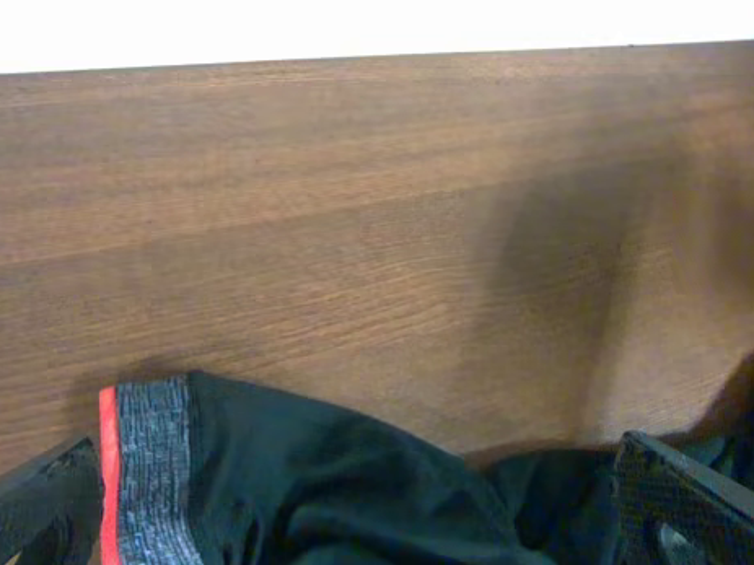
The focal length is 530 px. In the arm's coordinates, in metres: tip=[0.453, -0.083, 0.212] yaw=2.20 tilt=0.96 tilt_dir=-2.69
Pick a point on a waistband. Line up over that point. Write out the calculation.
Waistband: at (147, 487)
Where the gripper would land: (259, 518)
Gap right in the image ≈ -0.056 m
Gap up in the image ≈ 0.012 m
Image right, in the arm's axes = (cos(yaw), sin(yaw)) = (cos(2.20), sin(2.20)) = (-0.589, 0.808)
Image up, in the arm's axes = (-sin(yaw), cos(yaw)) = (-0.808, -0.589)
Move = gap right · image right + gap up · image up = -0.056 · (-0.589, 0.808) + 0.012 · (-0.808, -0.589) = (0.023, -0.052) m
Target = tip + move = (0.453, -0.083) + (0.023, -0.052) = (0.476, -0.135) m
Distance to move = √(0.023² + (-0.052)²) = 0.057 m
Already lined up (within 0.02 m)? 0.057 ≥ 0.02, so no
